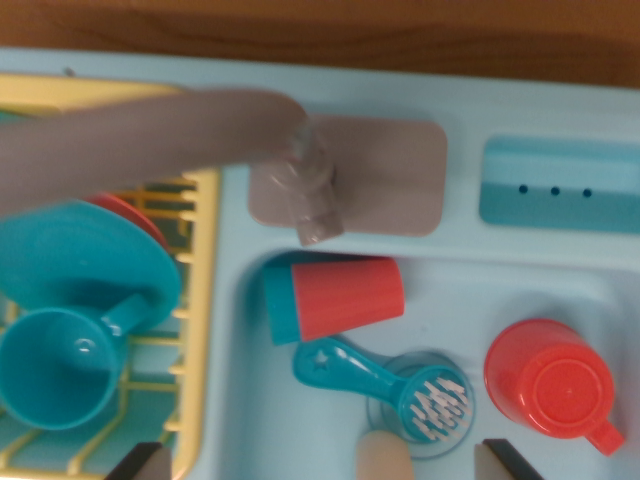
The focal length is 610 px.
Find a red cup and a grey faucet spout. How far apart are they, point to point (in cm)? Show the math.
Red cup: at (547, 380), depth: about 29.1 cm
Grey faucet spout: at (85, 152), depth: about 11.2 cm
Offset across the image: about 16.9 cm
Depth offset = 29.1 - 11.2 = 17.9 cm
Straight-line distance = sqrt(offset across the image^2 + depth offset^2) = sqrt(16.9^2 + 17.9^2) = 24.6 cm
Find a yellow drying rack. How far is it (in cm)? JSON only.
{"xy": [25, 94], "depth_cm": 27.4}
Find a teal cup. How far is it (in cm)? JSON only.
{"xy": [63, 354], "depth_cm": 32.4}
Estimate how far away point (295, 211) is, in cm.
22.5
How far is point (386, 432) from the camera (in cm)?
32.4
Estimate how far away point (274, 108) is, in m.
0.14
